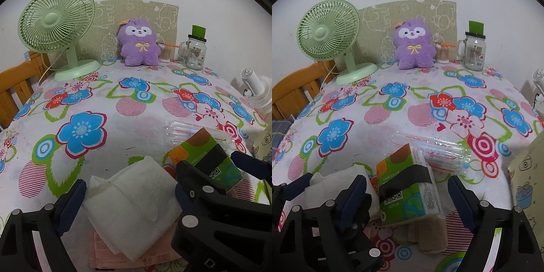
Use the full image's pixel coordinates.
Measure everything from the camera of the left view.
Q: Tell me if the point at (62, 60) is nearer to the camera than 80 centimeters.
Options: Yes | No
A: Yes
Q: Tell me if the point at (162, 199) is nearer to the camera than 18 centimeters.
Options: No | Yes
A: Yes
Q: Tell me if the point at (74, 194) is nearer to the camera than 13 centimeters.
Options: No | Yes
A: Yes
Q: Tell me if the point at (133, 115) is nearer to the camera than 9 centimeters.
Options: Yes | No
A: No
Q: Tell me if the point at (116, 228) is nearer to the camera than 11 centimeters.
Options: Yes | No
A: Yes
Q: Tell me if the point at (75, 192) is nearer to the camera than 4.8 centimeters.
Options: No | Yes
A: No
